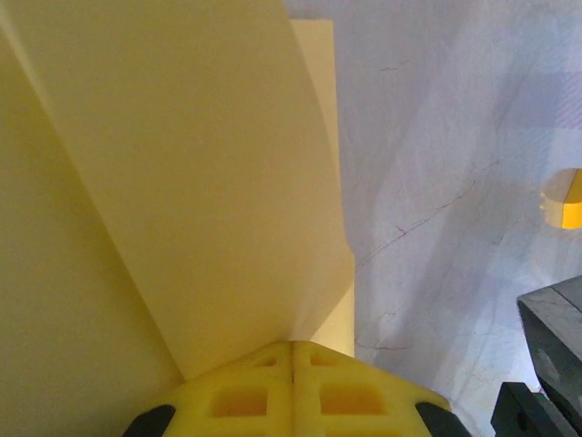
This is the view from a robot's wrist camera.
**Question:** the depth at the paper at (x=176, y=177), in inches? Use a full sentence.
**Answer:** From the lens, the paper at (x=176, y=177) is about 2.5in away.

**Question:** the depth at the small orange-yellow block at (x=570, y=198), in inches? Use a full sentence.
**Answer:** From the lens, the small orange-yellow block at (x=570, y=198) is about 14.6in away.

**Question:** the depth at the spot at pixel (x=319, y=121), in inches? Use a full sentence.
**Answer:** From the lens, the spot at pixel (x=319, y=121) is about 3.5in away.

**Question:** the depth at the spot at pixel (x=272, y=264), in inches? Use a full sentence.
**Answer:** From the lens, the spot at pixel (x=272, y=264) is about 3.3in away.

**Question:** the depth at the spot at pixel (x=223, y=397), in inches? Use a full sentence.
**Answer:** From the lens, the spot at pixel (x=223, y=397) is about 2.8in away.

